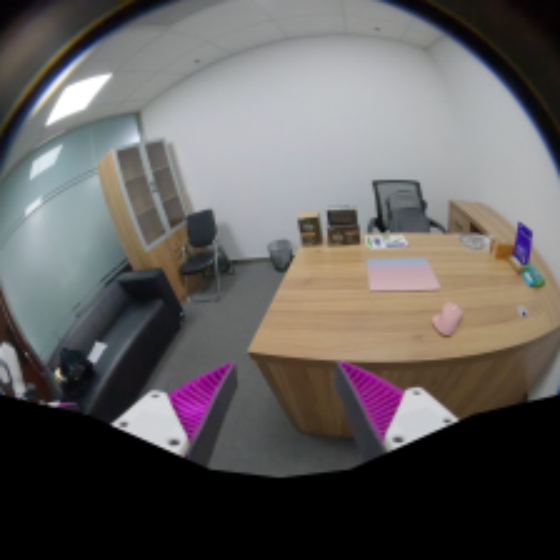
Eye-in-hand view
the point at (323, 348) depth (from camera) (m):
0.53
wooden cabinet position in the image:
(151, 201)
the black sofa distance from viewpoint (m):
1.34
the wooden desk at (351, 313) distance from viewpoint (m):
0.61
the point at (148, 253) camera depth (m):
1.86
